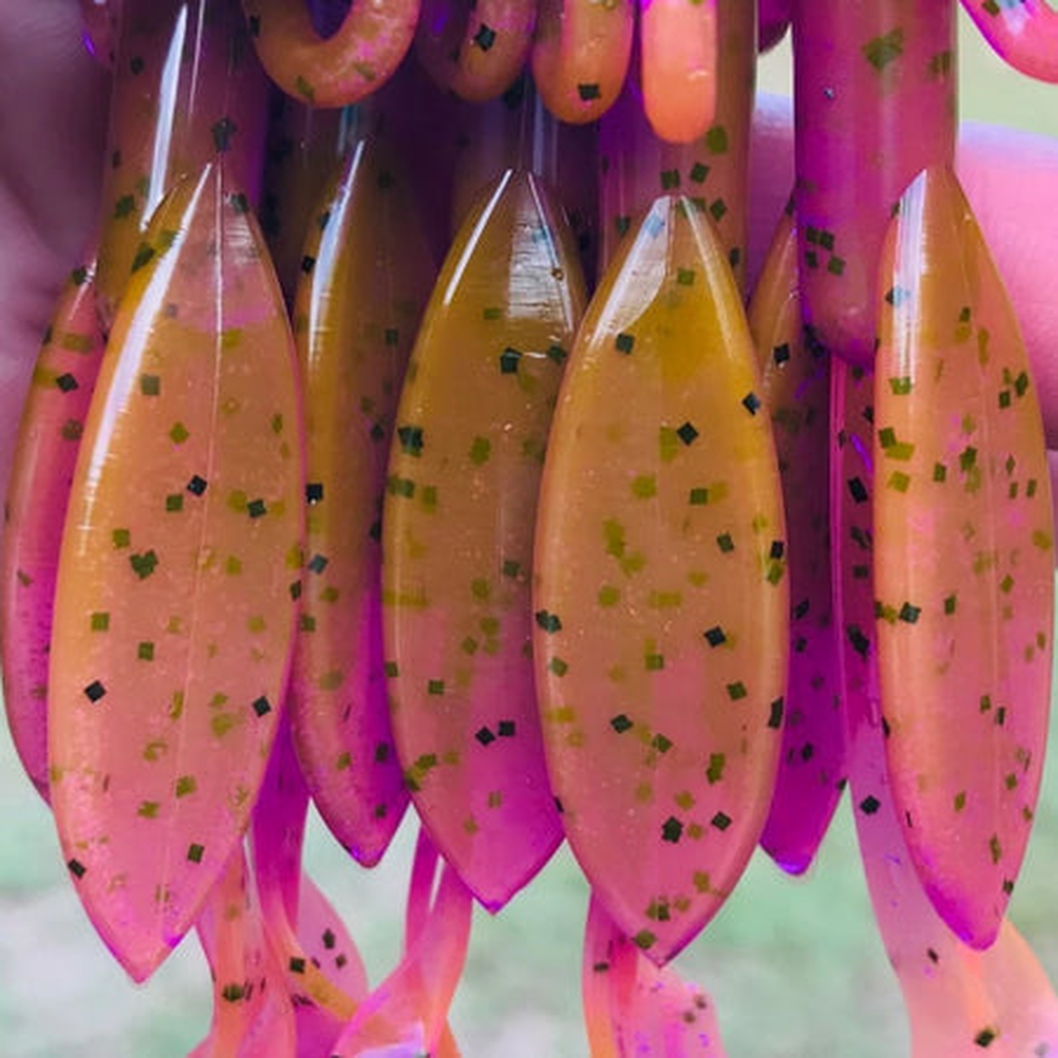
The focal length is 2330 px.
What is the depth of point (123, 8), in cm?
10.1
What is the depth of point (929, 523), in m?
0.095
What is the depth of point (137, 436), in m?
0.096
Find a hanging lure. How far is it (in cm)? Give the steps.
Pixel: (175, 574)
Endpoints: (139, 976), (217, 165)
Size in the image = √((217 - 139)² + (976 - 165)²) = 815 px
True size ≈ 3.4 cm
Depth = focal length × true size / size in the image = 2330 × 3.4 / 815 = 9.7 cm
